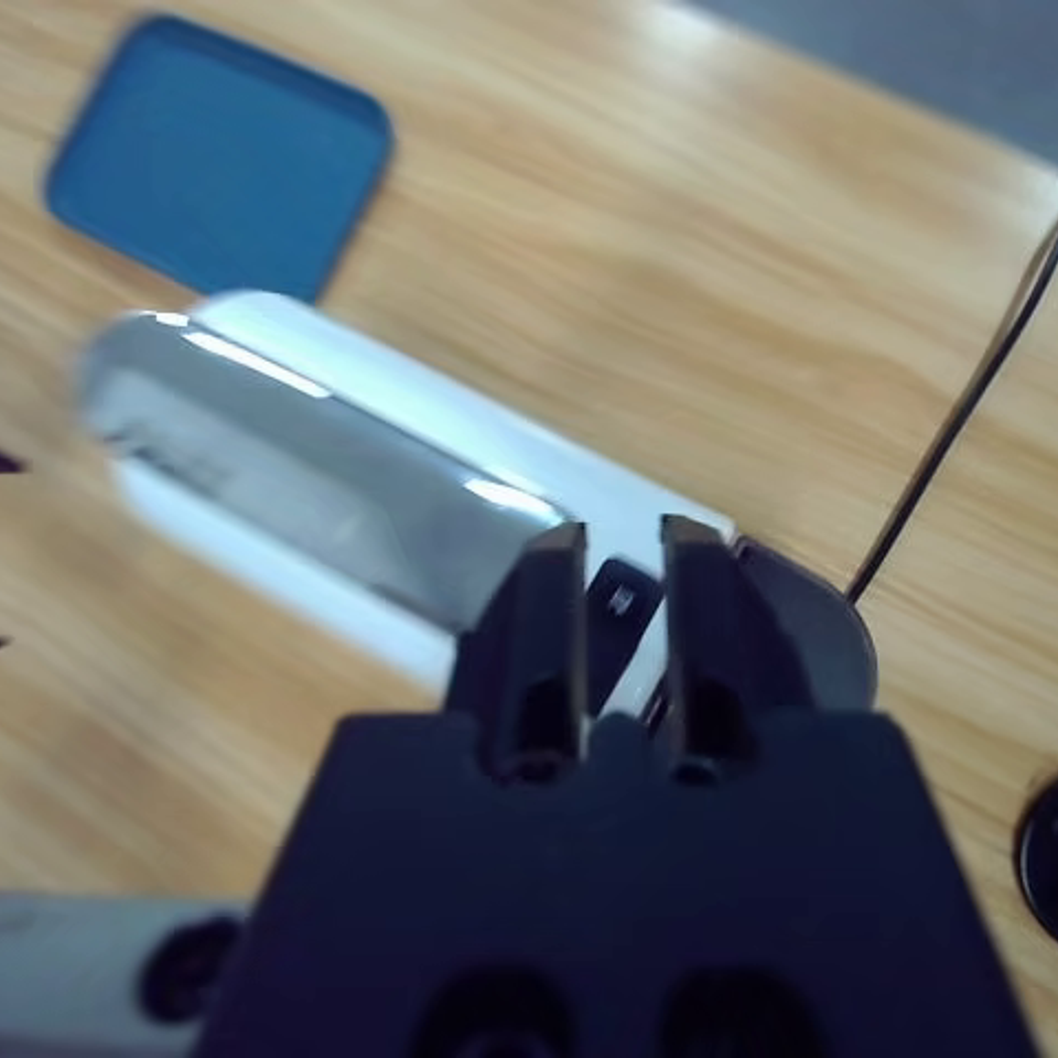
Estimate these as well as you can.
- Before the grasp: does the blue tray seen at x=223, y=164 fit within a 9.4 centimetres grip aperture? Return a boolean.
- False
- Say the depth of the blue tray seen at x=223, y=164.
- 44.3 centimetres
